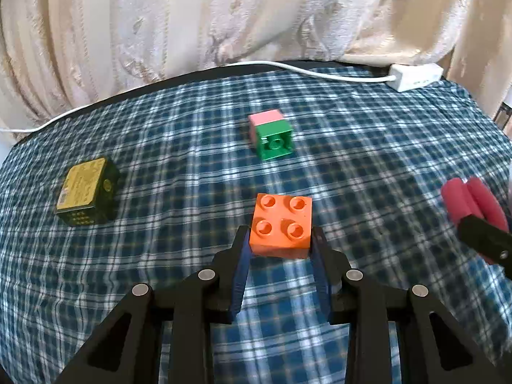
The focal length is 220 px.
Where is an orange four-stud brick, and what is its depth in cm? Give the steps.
Position in the image: (282, 224)
Edge pixels: (278, 257), (283, 195)
Size in the image = sqrt((283 - 278)^2 + (257 - 195)^2) = 62 px
Physical size ≈ 3.4 cm
Distance from the camera = focal length * physical size / size in the image = 220 * 3.4 / 62 = 12.1 cm
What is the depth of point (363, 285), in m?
0.070
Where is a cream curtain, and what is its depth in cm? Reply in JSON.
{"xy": [242, 0], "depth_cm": 27.4}
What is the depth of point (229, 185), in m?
0.203
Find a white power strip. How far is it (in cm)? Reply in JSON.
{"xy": [416, 76], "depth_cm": 33.7}
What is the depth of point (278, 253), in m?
0.114
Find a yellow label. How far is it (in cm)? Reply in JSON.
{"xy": [87, 191], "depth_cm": 15.5}
